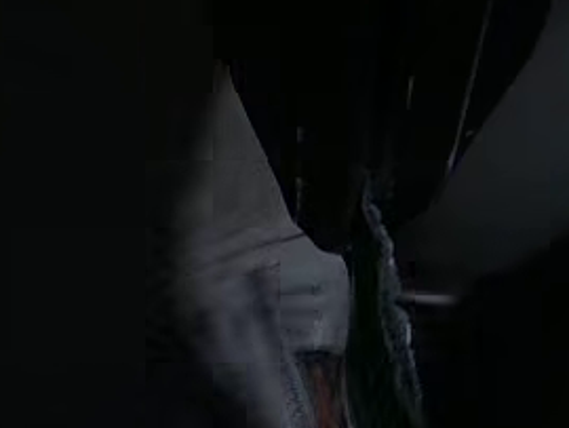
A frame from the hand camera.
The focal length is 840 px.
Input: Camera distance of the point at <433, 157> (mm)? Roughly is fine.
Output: about 84mm
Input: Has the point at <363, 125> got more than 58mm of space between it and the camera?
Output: yes
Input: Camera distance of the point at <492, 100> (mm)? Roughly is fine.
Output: about 79mm
